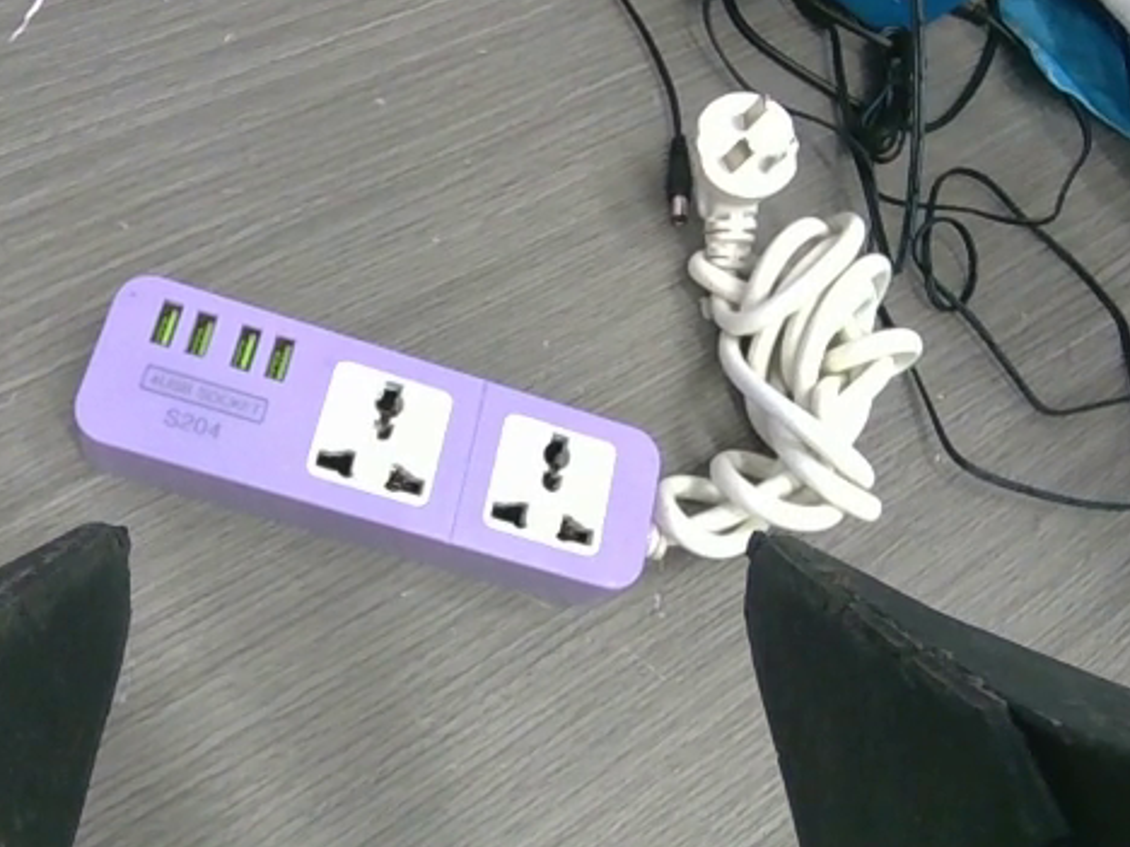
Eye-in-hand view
**Question:** If the purple socket strip were slid straight up to the top edge of the photo, would it still be in the right half?
**Answer:** no

**Question:** To tow the purple socket strip closer to the centre of the photo, which side of it should the rope be tied to, left or right?
**Answer:** right

